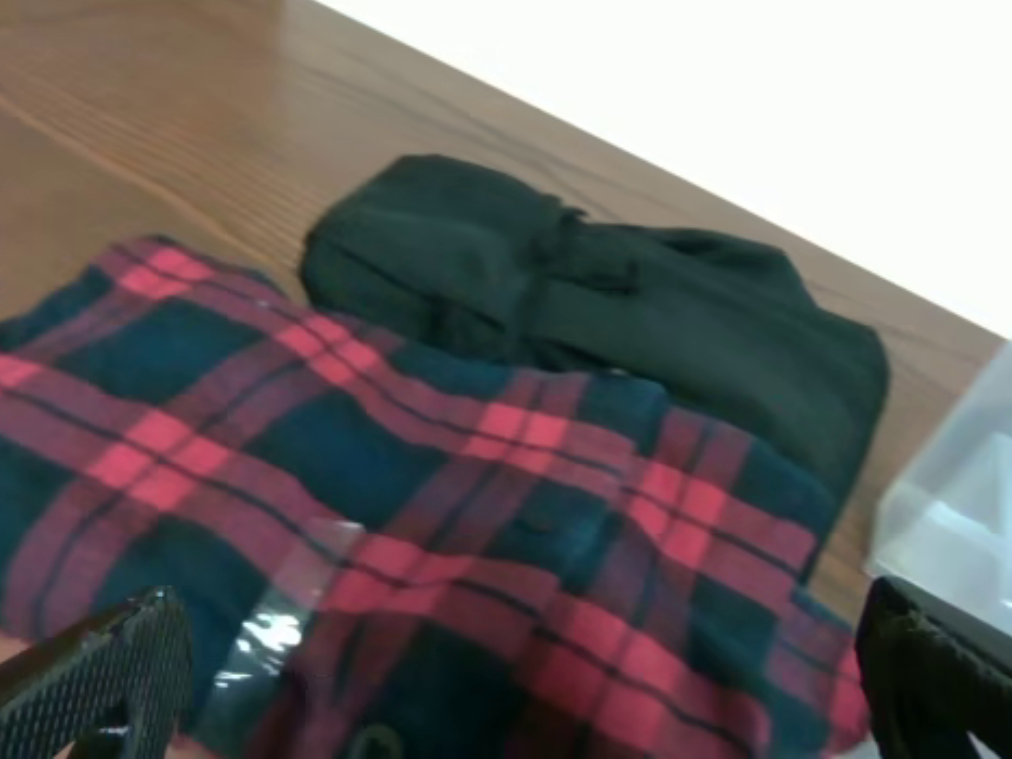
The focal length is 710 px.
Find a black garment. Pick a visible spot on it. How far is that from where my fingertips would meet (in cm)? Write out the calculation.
Where the fingertips would meet: pixel (502, 619), depth ~ 9.5 cm
Black garment: pixel (453, 256), depth ~ 31.6 cm
Forward = object depth - fingertip depth = 31.6 - 9.5 = 22.1 cm
Right of the fingertips ~ -2.4 cm
Down from the fingertips ~ -8.4 cm
Straight-line distance = sqrt(forward**2 + right**2 + down**2) = sqrt(22.1**2 + (-2.4)**2 + (-8.4)**2) = 23.8 cm
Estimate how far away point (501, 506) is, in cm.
21.1
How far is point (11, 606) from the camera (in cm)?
17.7
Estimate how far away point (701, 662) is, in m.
0.174
